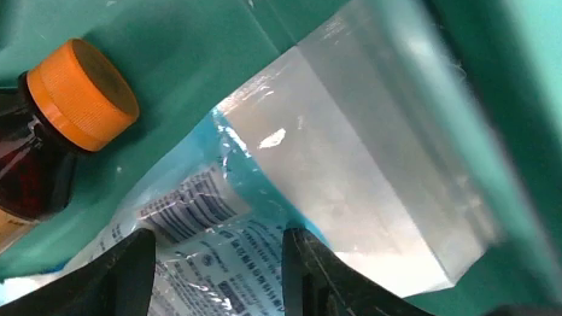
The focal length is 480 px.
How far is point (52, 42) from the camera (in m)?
0.153
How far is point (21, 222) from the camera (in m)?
0.138
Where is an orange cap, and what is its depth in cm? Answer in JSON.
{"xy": [80, 92], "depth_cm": 13.0}
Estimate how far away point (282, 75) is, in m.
0.138
